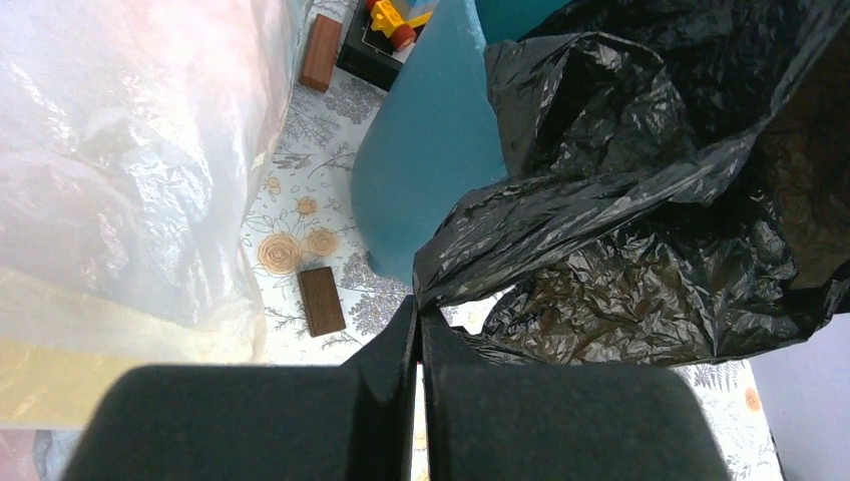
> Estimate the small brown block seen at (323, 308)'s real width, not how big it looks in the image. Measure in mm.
31
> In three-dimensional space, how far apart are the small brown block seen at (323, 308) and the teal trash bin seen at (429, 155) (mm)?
190
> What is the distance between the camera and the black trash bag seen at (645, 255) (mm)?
186
